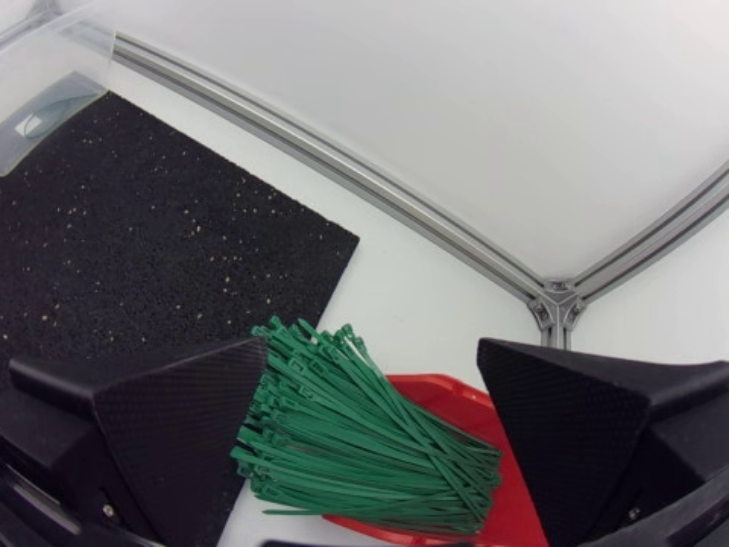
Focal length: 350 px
depth from camera for the surface at (x=599, y=135)
Report lengths in millimetres. Answer: 346mm.
For this image, is the surface at (x=591, y=158) less than 690mm away from the camera? Reply YES or NO. Answer: YES.
What depth would a depth sensor at the camera report for the surface at (x=181, y=56) in millimetres? Answer: 443mm.
From the camera, how far is the surface at (x=260, y=152) in millimetres? Answer: 468mm.
Give me the range from the camera to the surface at (x=385, y=298). Report lengths in millimetres. Answer: 439mm.
The surface at (x=429, y=169): less than 1000mm from camera? Reply YES or NO. Answer: YES.
Work out how far the surface at (x=111, y=66) is from the camera's viewpoint. Report lengths in millimetres. Answer: 419mm.
